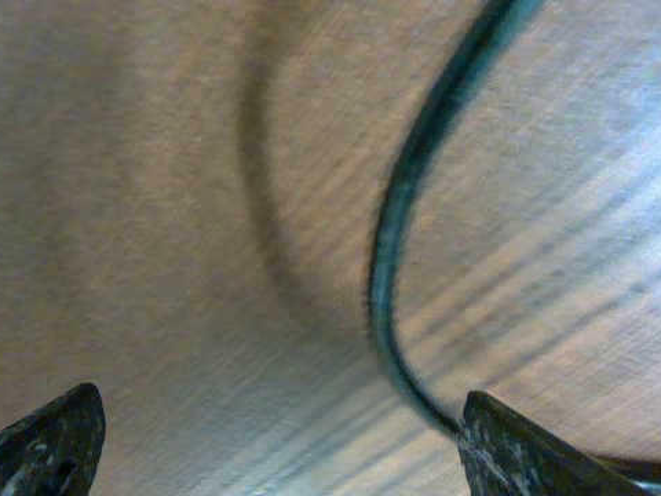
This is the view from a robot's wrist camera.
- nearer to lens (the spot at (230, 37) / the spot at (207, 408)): the spot at (230, 37)
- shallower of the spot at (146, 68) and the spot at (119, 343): the spot at (146, 68)
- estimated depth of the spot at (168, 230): 13 centimeters
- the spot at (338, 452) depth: 14 centimeters
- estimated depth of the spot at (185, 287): 13 centimeters
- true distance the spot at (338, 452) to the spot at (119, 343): 8 centimeters
